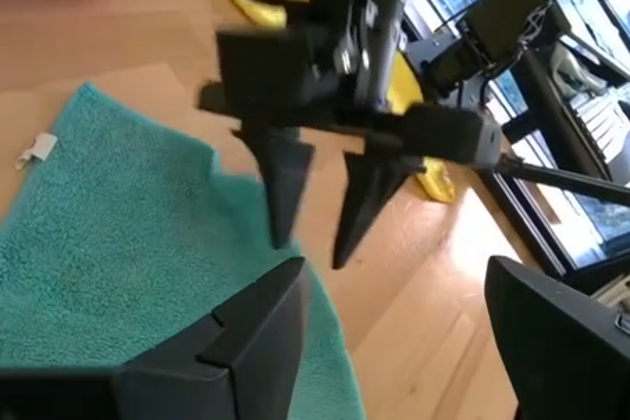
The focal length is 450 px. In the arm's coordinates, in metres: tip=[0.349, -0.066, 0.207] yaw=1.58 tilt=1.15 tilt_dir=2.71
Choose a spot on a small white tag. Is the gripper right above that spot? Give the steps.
Small white tag: pixel (36, 150)
Spot straight below the gripper: (87, 409)
Error right in the image ~ -0.075 m
Error up in the image ~ 0.137 m
Image right, in the arm's axes = (cos(yaw), sin(yaw)) = (cos(1.58), sin(1.58)) = (-0.009, 1.000)
Image up, in the arm's axes = (-sin(yaw), cos(yaw)) = (-1.000, -0.009)
Move = error right * image right + error up * image up = -0.075 * (-0.009, 1.000) + 0.137 * (-1.000, -0.009) = (-0.136, -0.076) m
Goal = tip + move = (0.349, -0.066) + (-0.136, -0.076) = (0.213, -0.142) m
Distance to move = sqrt((-0.136)**2 + (-0.076)**2) = 0.156 m
Lined up (within 0.02 m)? 0.156 >= 0.02, so no
